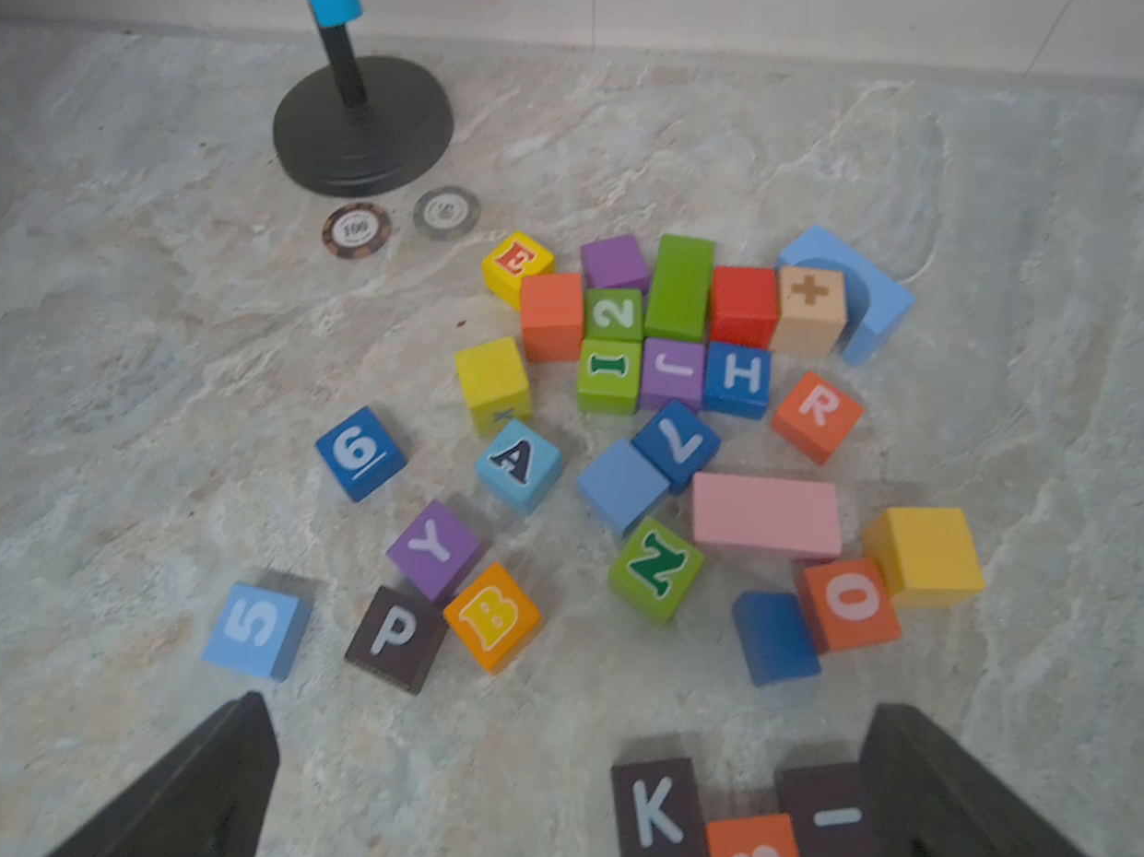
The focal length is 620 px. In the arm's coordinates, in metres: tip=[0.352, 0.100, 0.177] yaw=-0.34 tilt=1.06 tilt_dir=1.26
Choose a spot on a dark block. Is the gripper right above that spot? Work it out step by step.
Dark block: at (656, 787)
Going straight down, the gripper lands at: (587, 790)
Error right in the image ≈ 0.024 m
Error up in the image ≈ 0.000 m
Image right, in the arm's axes = (cos(yaw), sin(yaw)) = (cos(-0.34), sin(-0.34)) = (0.943, -0.333)
Image up, in the arm's axes = (-sin(yaw), cos(yaw)) = (0.333, 0.943)
Move = error right × image right + error up × image up = 0.024 × (0.943, -0.333) + 0.000 × (0.333, 0.943) = (0.023, -0.008) m
Target = tip + move = (0.352, 0.100) + (0.023, -0.008) = (0.375, 0.092) m
Distance to move = √(0.023² + (-0.008)²) = 0.024 m
Lined up (within 0.02 m)? 0.024 ≥ 0.02, so no
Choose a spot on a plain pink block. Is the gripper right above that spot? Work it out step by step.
Plain pink block: at (754, 514)
Going straight down, the gripper lands at: (587, 790)
Error right in the image ≈ 0.073 m
Error up in the image ≈ 0.095 m
Image right, in the arm's axes = (cos(yaw), sin(yaw)) = (cos(-0.34), sin(-0.34)) = (0.943, -0.333)
Image up, in the arm's axes = (-sin(yaw), cos(yaw)) = (0.333, 0.943)
Move = error right × image right + error up × image up = 0.073 × (0.943, -0.333) + 0.095 × (0.333, 0.943) = (0.100, 0.065) m
Target = tip + move = (0.352, 0.100) + (0.100, 0.065) = (0.452, 0.165) m
Distance to move = √(0.100² + 0.065²) = 0.119 m
Lined up (within 0.02 m)? 0.119 ≥ 0.02, so no
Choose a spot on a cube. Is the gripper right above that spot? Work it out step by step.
Cube: at (361, 452)
Going straight down, the gripper lands at: (587, 790)
Error right in the image ≈ -0.105 m
Error up in the image ≈ 0.123 m
Image right, in the arm's axes = (cos(yaw), sin(yaw)) = (cos(-0.34), sin(-0.34)) = (0.943, -0.333)
Image up, in the arm's axes = (-sin(yaw), cos(yaw)) = (0.333, 0.943)
Move = error right × image right + error up × image up = -0.105 × (0.943, -0.333) + 0.123 × (0.333, 0.943) = (-0.058, 0.151) m
Target = tip + move = (0.352, 0.100) + (-0.058, 0.151) = (0.294, 0.251) m
Distance to move = √((-0.058)² + 0.151²) = 0.162 m
Lined up (within 0.02 m)? 0.162 ≥ 0.02, so no
